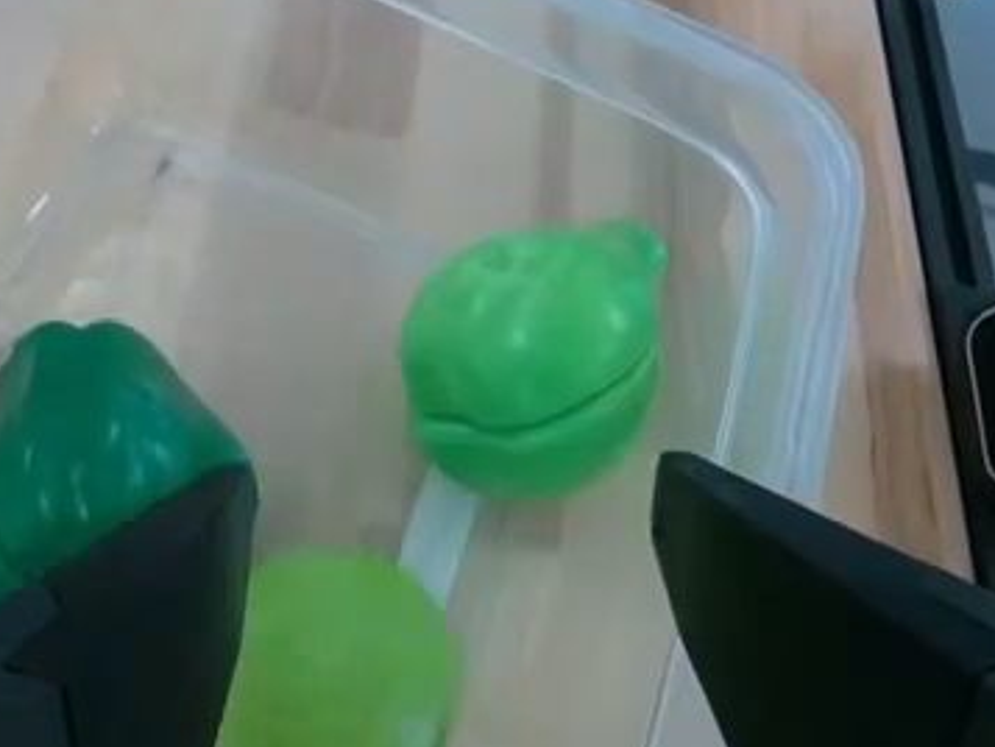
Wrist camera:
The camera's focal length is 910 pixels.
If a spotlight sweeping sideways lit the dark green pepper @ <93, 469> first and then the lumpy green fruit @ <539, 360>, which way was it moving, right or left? right
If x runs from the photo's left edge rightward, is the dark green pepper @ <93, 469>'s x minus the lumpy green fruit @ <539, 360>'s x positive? no
